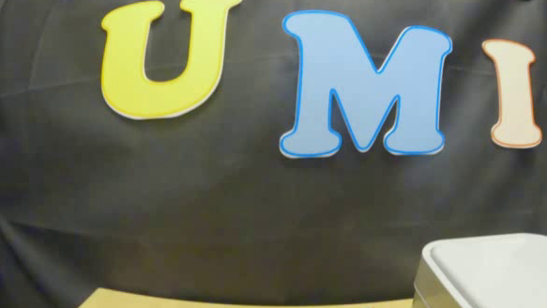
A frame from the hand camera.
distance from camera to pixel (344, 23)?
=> about 576 millimetres
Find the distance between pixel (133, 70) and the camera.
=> about 583 millimetres
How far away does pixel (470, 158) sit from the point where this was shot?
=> about 595 millimetres
